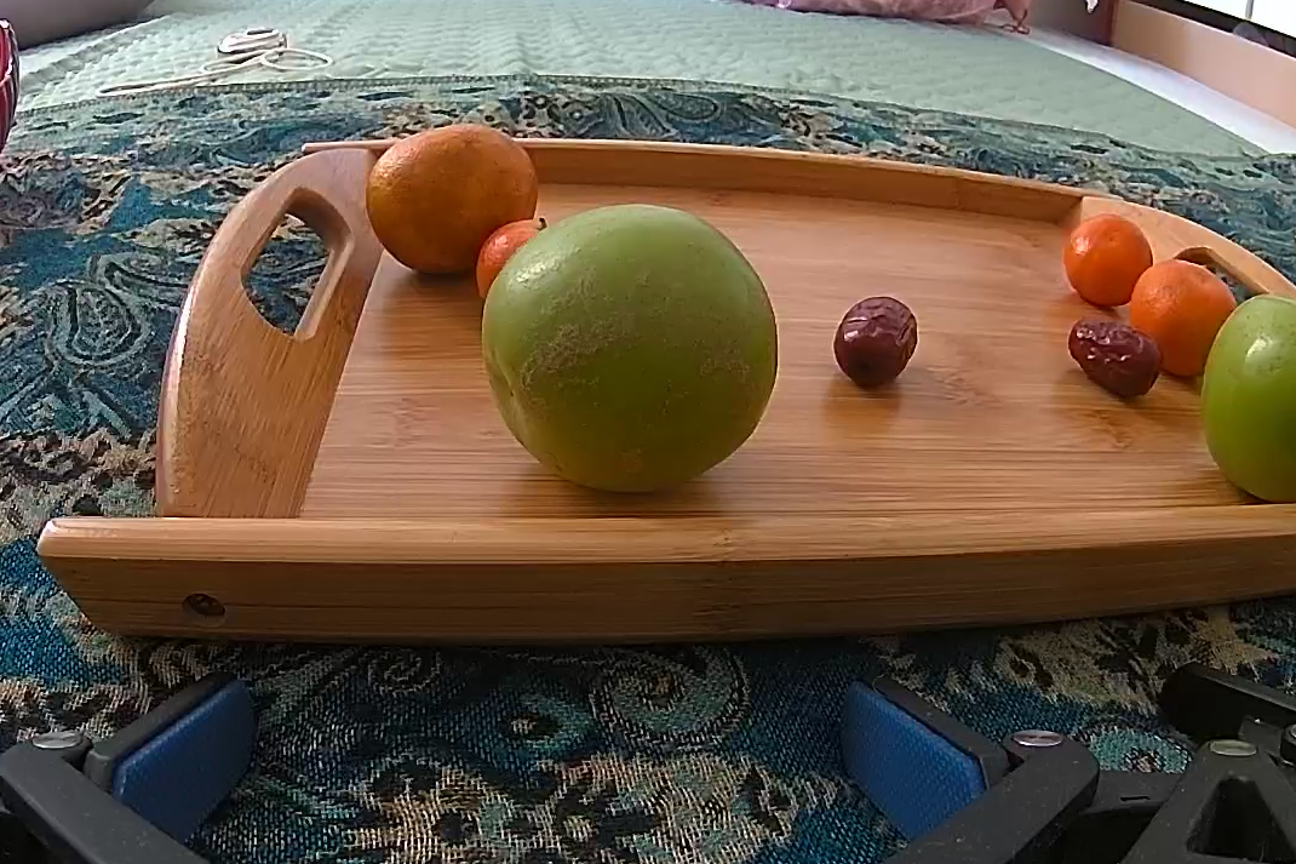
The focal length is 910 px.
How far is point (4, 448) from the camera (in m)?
0.202
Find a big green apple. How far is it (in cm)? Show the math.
Location: (628, 325)
Edge pixels: (489, 383), (772, 312)
Apparent size = √((772 - 489)² + (383 - 312)²) = 292 px
True size ≈ 5.6 cm
Distance from the camera = focal length × true size / apparent size = 910 × 5.6 / 292 = 17.5 cm
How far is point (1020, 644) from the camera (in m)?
0.164
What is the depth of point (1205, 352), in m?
0.234
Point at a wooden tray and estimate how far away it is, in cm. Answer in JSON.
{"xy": [345, 484], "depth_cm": 19.1}
